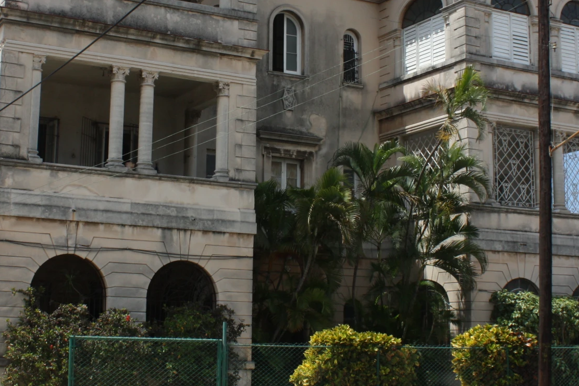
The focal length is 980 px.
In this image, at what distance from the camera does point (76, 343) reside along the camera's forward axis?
1728cm

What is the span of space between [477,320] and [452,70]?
631cm

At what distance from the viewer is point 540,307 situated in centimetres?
1723

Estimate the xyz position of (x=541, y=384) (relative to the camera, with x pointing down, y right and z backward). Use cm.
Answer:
(330, 434, -1732)

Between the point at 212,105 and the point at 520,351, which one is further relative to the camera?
the point at 212,105

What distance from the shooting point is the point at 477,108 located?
81.3 feet

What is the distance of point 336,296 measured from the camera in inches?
980

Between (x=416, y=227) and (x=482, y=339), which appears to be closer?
(x=482, y=339)

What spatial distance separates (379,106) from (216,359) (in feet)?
37.5

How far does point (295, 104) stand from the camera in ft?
86.3

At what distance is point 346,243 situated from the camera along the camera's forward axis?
22521 millimetres

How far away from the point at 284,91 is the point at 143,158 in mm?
6075

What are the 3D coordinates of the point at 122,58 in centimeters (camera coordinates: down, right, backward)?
(-295, -364, -2121)

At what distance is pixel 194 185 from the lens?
21.4 meters

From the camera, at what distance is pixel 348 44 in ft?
91.5

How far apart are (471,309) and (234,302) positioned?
626cm

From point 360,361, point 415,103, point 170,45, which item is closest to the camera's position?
point 360,361

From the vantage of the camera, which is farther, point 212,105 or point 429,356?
point 212,105

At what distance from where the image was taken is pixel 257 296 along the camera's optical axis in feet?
74.3

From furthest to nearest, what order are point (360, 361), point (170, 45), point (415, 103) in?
point (415, 103) > point (170, 45) > point (360, 361)

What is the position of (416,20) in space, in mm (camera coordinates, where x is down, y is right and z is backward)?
(-4772, 3498, -27067)

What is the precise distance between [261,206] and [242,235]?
1.16 m

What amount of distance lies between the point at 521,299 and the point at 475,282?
115cm
